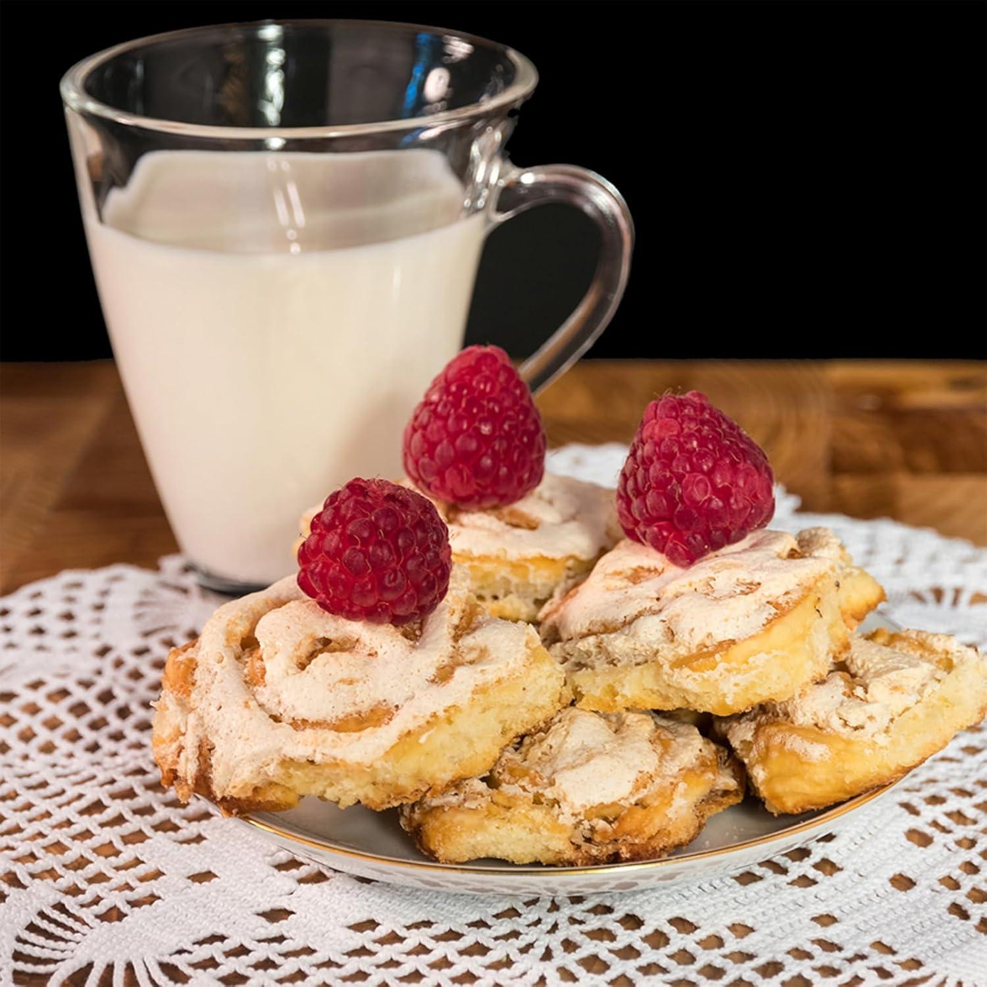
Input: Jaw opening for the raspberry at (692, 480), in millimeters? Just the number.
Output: 26
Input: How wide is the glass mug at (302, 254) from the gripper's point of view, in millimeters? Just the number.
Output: 117
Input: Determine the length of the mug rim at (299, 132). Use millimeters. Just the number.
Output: 95
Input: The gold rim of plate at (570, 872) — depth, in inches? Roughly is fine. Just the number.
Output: 13
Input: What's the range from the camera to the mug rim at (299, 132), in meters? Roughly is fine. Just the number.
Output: 0.42
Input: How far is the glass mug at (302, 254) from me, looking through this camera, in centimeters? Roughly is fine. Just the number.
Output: 44
